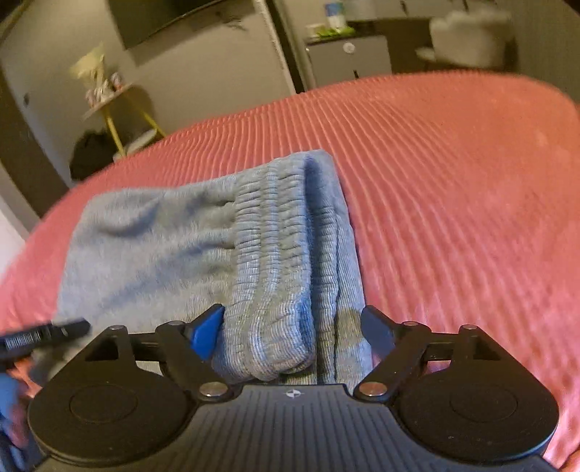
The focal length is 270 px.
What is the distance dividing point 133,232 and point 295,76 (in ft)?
4.796

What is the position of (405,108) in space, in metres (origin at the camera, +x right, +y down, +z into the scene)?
(0.174, -0.223, 0.356)

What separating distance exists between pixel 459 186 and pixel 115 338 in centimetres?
27.7

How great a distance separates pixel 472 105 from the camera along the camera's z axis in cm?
32.4

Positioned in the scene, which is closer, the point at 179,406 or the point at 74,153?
the point at 179,406

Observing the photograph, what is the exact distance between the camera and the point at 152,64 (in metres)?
1.370

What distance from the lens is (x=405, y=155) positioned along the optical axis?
0.270m

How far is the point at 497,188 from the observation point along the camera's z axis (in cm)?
20.3

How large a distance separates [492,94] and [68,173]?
2966 mm

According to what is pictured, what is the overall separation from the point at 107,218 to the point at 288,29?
1.516 meters

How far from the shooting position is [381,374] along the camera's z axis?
65mm

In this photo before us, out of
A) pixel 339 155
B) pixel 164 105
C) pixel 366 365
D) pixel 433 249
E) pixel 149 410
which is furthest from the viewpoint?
pixel 164 105

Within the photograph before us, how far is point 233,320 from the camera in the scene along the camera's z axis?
135 mm

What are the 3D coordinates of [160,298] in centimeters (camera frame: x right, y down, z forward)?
(-9.8, 3.5, 17.7)

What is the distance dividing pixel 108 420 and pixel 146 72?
2142 millimetres

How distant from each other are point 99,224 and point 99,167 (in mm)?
1764

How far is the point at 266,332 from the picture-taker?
0.399 feet

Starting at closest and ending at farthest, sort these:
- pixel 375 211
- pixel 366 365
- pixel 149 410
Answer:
pixel 149 410 < pixel 366 365 < pixel 375 211

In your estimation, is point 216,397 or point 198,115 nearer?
point 216,397

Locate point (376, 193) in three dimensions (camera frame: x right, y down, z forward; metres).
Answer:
(0.077, -0.053, 0.241)

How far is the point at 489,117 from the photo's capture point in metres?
0.292

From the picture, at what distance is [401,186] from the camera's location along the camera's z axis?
23.9 centimetres

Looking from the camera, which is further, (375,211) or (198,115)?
(198,115)
